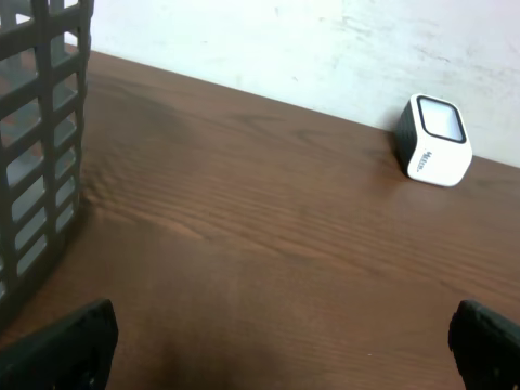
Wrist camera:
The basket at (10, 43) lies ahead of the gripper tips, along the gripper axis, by 6.6 centimetres.
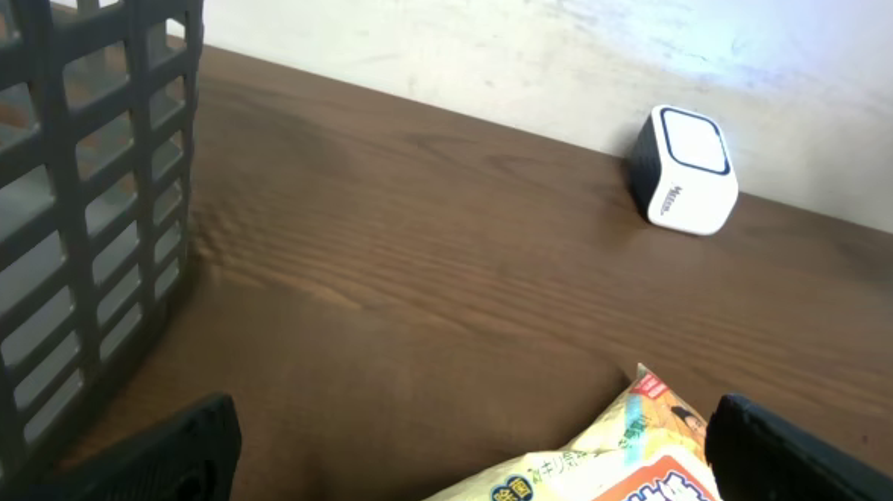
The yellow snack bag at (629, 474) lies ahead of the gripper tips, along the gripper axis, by 8.4 centimetres.
